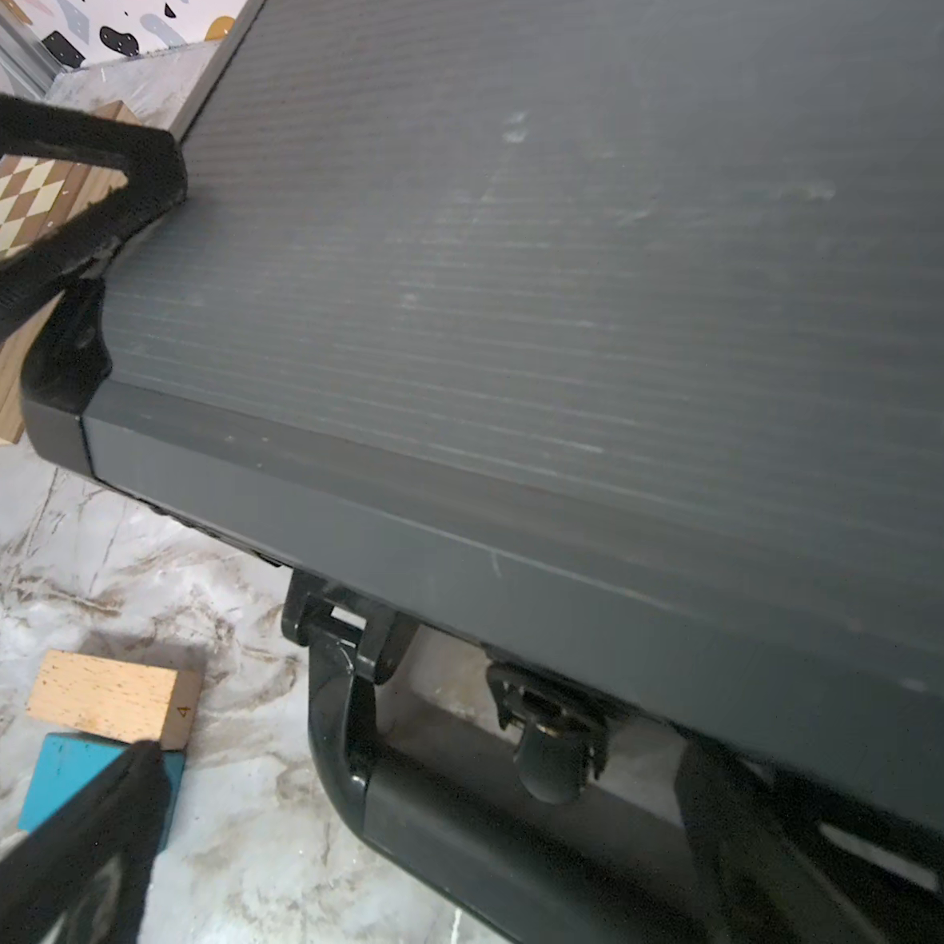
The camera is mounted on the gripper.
Quick sanity check: is the black handle at (460, 814) closer than 8 centimetres to the end effector tips? Return a boolean. true
